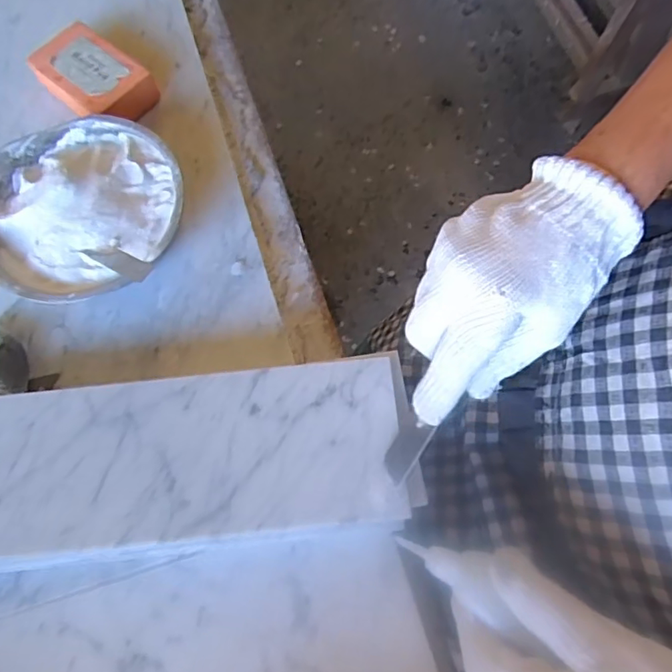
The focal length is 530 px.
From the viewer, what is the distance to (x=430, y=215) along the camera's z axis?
55.06 inches

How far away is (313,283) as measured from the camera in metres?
0.426

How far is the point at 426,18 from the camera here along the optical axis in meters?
1.616

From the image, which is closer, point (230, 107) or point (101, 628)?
point (101, 628)

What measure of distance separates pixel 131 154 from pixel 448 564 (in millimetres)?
344

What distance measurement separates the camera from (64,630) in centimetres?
33.0

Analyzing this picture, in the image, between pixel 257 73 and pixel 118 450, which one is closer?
pixel 118 450

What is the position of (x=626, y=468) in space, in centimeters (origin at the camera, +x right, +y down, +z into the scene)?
(16.0, 7.3, 29.4)

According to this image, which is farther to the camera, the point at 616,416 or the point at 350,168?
the point at 350,168

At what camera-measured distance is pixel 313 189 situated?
142.0 cm

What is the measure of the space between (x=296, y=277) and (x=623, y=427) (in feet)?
0.817

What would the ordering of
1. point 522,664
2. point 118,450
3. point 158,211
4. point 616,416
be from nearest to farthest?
1. point 522,664
2. point 616,416
3. point 118,450
4. point 158,211

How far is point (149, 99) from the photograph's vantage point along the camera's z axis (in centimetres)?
44.9

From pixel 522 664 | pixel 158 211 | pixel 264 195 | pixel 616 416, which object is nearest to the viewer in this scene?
pixel 522 664

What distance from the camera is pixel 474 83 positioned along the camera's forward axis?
149.8cm

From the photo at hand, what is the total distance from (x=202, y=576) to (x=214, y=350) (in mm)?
151

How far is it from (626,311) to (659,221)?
0.068 meters

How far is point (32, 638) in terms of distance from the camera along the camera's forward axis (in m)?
0.328

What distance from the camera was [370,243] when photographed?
4.293 ft

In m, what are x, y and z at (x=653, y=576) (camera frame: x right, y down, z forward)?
(0.172, 0.130, 0.290)

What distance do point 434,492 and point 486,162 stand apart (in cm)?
122.0

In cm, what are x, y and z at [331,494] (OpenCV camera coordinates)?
(-0.3, 9.6, 32.4)

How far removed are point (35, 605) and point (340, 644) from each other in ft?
0.627
